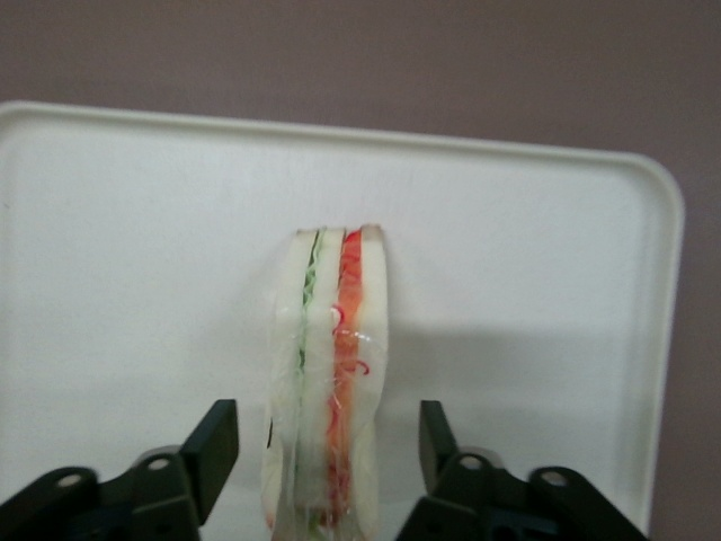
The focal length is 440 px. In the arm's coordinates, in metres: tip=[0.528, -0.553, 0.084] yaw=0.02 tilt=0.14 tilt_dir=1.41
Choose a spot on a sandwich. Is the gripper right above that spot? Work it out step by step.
Sandwich: pixel (332, 373)
Spot straight below the gripper: (332, 410)
Gap right in the image ≈ 0.000 m
Gap up in the image ≈ 0.014 m
Image right, in the arm's axes = (cos(yaw), sin(yaw)) = (cos(0.02), sin(0.02)) = (1.000, 0.020)
Image up, in the arm's axes = (-sin(yaw), cos(yaw)) = (-0.020, 1.000)
Move = gap right · image right + gap up · image up = 0.000 · (1.000, 0.020) + 0.014 · (-0.020, 1.000) = (0.000, 0.014) m
Target = tip + move = (0.528, -0.553) + (0.000, 0.014) = (0.528, -0.539) m
Length of the move = √(0.000² + 0.014²) = 0.014 m
Lined up (within 0.02 m)? 0.014 < 0.02, so yes
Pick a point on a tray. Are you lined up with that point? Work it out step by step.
Tray: pixel (136, 225)
Spot straight below the gripper: (332, 410)
Gap right in the image ≈ -0.105 m
Gap up in the image ≈ 0.078 m
Image right, in the arm's axes = (cos(yaw), sin(yaw)) = (cos(0.02), sin(0.02)) = (1.000, 0.020)
Image up, in the arm's axes = (-sin(yaw), cos(yaw)) = (-0.020, 1.000)
Move = gap right · image right + gap up · image up = -0.105 · (1.000, 0.020) + 0.078 · (-0.020, 1.000) = (-0.107, 0.076) m
Target = tip + move = (0.528, -0.553) + (-0.107, 0.076) = (0.421, -0.477) m
Length of the move = √((-0.107)² + 0.076²) = 0.131 m
Lined up (within 0.02 m)? 0.131 ≥ 0.02, so no
